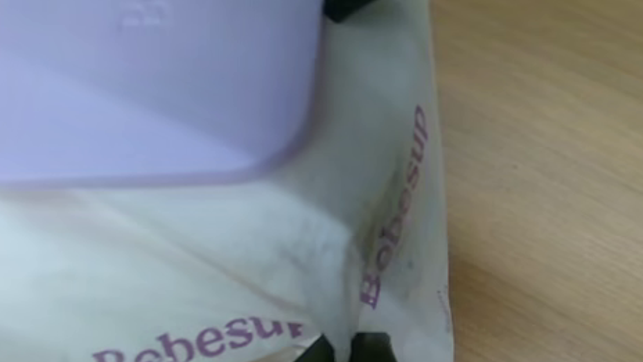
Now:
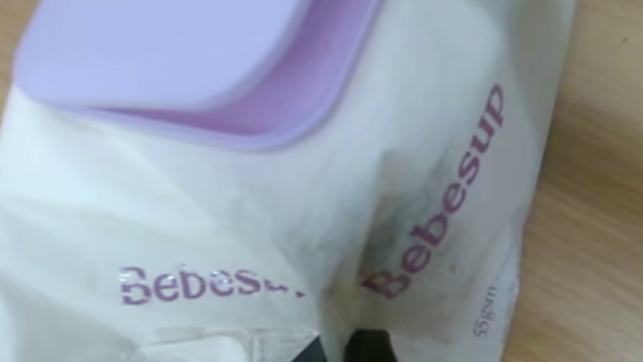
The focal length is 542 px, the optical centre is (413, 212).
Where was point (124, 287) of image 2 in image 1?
moved
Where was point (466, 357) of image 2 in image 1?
out of view
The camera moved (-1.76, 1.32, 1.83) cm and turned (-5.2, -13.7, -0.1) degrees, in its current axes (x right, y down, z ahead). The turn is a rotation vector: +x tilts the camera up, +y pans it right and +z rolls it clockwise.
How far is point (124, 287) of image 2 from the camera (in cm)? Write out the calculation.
In image 1: it moved, so can't triangulate
Estimated depth ≈ 12.4 cm
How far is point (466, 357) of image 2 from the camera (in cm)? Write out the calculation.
In image 1: out of view, so can't triangulate
Estimated depth ≈ 14.6 cm
